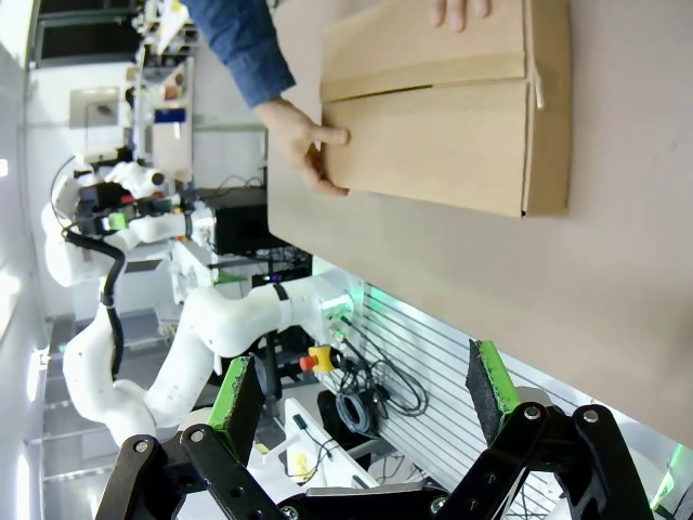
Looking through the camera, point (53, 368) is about 406.7 centimetres away.
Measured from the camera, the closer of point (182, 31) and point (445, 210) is point (445, 210).
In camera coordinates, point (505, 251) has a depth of 47.4 centimetres.
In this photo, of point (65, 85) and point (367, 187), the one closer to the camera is point (367, 187).
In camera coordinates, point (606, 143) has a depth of 33.6 centimetres.
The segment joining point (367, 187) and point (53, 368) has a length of 546.3 centimetres.
